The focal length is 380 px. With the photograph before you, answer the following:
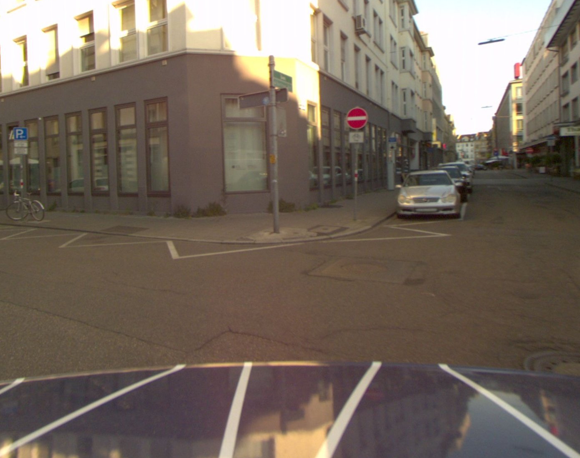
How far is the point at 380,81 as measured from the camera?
2304cm

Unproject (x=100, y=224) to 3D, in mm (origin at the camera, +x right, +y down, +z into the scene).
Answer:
(-6044, -117, 11532)

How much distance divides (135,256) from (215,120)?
5465 millimetres

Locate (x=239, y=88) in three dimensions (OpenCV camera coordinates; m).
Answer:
(-1.64, -4.40, 11.37)

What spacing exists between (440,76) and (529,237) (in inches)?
2570

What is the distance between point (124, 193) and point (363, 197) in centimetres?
1128

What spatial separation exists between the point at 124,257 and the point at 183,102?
5745 mm

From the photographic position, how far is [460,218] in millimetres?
12052

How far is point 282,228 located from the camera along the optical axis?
34.5 feet

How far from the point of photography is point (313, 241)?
29.1 feet

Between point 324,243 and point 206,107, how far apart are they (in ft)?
18.8

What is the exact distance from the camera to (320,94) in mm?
14091

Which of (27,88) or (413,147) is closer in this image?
(27,88)

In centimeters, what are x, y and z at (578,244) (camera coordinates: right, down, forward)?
(556, 22, 825)

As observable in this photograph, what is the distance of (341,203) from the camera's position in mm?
16219

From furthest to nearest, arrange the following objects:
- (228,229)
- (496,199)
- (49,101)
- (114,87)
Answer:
(496,199) > (49,101) > (114,87) > (228,229)

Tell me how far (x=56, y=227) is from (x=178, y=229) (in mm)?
4304

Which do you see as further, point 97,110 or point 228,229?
point 97,110

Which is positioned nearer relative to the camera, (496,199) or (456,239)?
(456,239)

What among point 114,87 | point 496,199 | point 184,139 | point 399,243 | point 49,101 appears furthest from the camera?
point 496,199

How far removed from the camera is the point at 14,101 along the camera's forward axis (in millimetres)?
14767

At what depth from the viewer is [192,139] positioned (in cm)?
1114

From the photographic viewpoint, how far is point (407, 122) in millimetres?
30134
